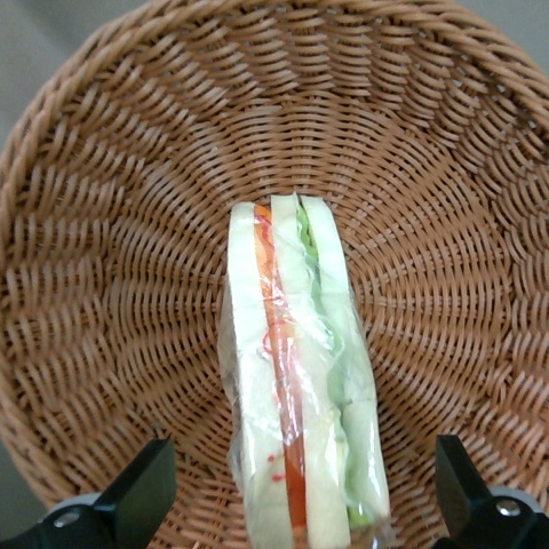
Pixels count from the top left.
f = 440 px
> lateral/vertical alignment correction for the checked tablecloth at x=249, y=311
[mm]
no checked tablecloth in view
